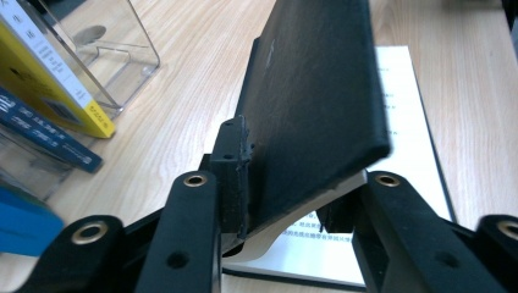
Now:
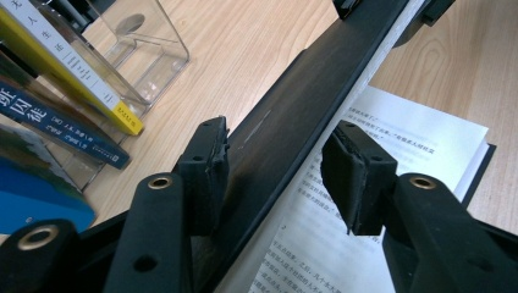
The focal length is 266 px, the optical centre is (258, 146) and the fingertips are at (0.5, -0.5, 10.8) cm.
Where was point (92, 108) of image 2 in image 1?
[56, 109]
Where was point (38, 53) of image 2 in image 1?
[2, 40]
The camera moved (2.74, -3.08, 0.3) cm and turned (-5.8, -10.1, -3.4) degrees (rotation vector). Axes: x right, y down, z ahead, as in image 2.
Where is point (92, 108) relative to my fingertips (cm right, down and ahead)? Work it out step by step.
In image 1: (56, 109)
Lens distortion: small
Without the rotation = (56, 109) rotated by (5.8, 10.1, 3.4) degrees = (122, 77)
Parallax in y = 77 - 108 = -31 px
Pixels from centre = 77 - 146 = -69 px
Depth = (focal length * move down - pixels from centre * move ahead) / parallax = (266 * (-3.08) - (-69) * 0.3) / (-31) = (-819.28 - (-20.7)) / (-31) = -798.58 / (-31) = 25.8 cm
Right of the camera ≈ -16.4 cm
Down from the camera ≈ -3.8 cm
From the fingertips = (right, down, depth) - fingertips = (-16.4, -3.8, 25.8) - (0.5, -0.5, 10.8) = (-16.9, -3.3, 15.0) cm
Between the fingers? no
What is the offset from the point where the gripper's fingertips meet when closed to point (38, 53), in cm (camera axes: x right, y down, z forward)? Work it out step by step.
In image 1: (2, 40)
Lens distortion: small
Without the rotation = (2, 40) rotated by (5.8, 10.1, 3.4) degrees = (78, 12)
Parallax in y = 12 - 53 = -41 px
Pixels from centre = 12 - 146 = -134 px
Depth = (focal length * move down - pixels from centre * move ahead) / parallax = (266 * (-3.08) - (-134) * 0.3) / (-41) = (-819.28 - (-40.2)) / (-41) = -779.08 / (-41) = 19.0 cm
Right of the camera ≈ -15.9 cm
Down from the camera ≈ -6.8 cm
From the fingertips = (right, down, depth) - fingertips = (-15.9, -6.8, 19.0) - (0.5, -0.5, 10.8) = (-16.4, -6.3, 8.2) cm
Between the fingers? no
